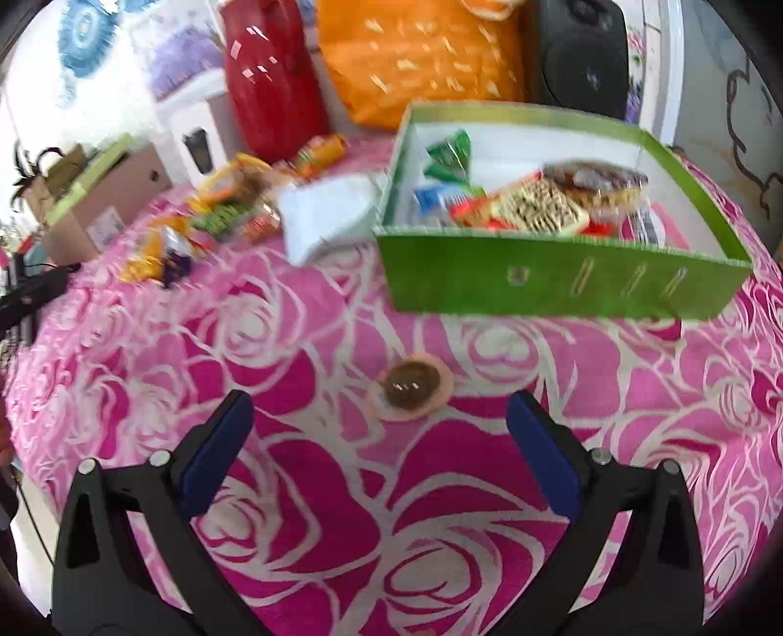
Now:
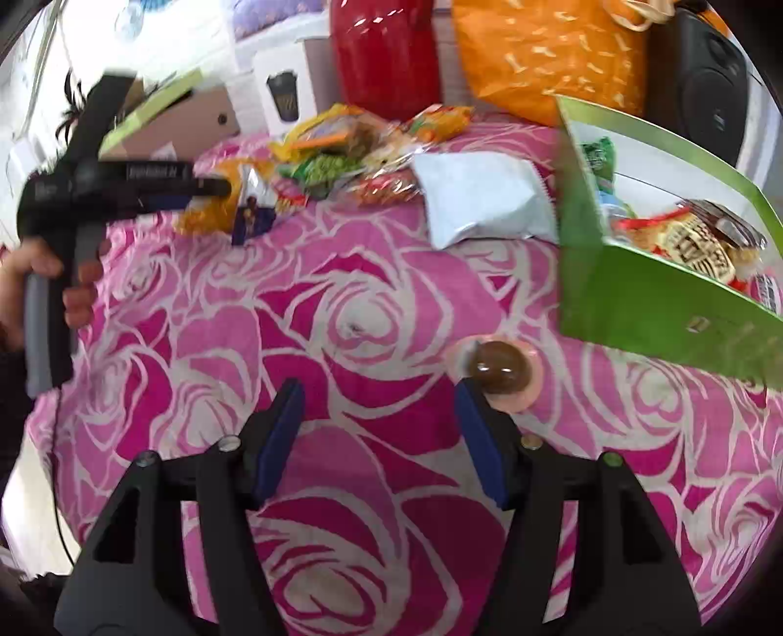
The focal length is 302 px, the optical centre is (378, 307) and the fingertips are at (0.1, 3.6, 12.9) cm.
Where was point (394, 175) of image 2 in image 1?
[271, 212]
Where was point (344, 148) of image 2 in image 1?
[235, 198]
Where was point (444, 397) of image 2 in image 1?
[298, 372]
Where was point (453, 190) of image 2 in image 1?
[304, 216]
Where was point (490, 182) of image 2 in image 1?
[332, 202]
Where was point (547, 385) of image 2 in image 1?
[380, 353]
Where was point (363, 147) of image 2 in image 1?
[253, 192]
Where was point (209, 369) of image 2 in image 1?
[153, 380]
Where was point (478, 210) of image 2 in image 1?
[322, 228]
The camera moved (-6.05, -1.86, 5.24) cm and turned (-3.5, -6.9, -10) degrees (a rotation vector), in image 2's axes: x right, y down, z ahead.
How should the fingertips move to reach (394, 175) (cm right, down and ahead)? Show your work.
In image 1: (271, 212)
Lens distortion: too large to triangulate
Depth by eye ≈ 20.5 cm
Right of the camera ≈ 1.2 cm
Down from the camera ≈ -9.7 cm
From the fingertips = (right, down, depth) − fingertips = (1.2, -9.7, 20.5) − (0.1, 3.6, 12.9) = (1.1, -13.3, 7.6) cm
Between the fingers? no
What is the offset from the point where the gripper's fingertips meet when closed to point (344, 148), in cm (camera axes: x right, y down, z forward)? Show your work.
In image 1: (235, 198)
Lens distortion: too large to triangulate
Depth by eye ≈ 21.5 cm
Right of the camera ≈ -2.6 cm
Down from the camera ≈ -12.7 cm
From the fingertips = (right, down, depth) − fingertips = (-2.6, -12.7, 21.5) − (0.1, 3.6, 12.9) = (-2.7, -16.3, 8.6) cm
Between the fingers? no
